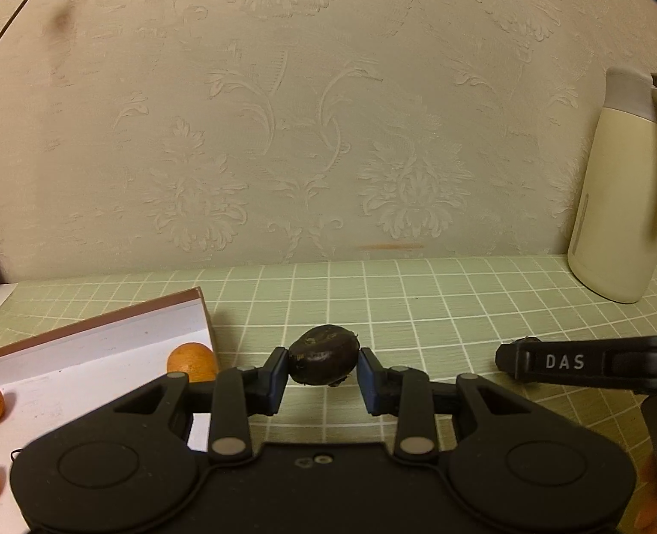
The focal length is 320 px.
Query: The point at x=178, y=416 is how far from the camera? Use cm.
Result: 7.4 cm.
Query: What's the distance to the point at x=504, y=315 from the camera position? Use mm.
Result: 269 mm.
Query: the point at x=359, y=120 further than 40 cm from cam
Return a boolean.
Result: False
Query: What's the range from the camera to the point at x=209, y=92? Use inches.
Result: 11.5 in.
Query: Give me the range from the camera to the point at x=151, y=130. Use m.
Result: 0.307 m.
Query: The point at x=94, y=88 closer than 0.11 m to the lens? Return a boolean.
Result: False
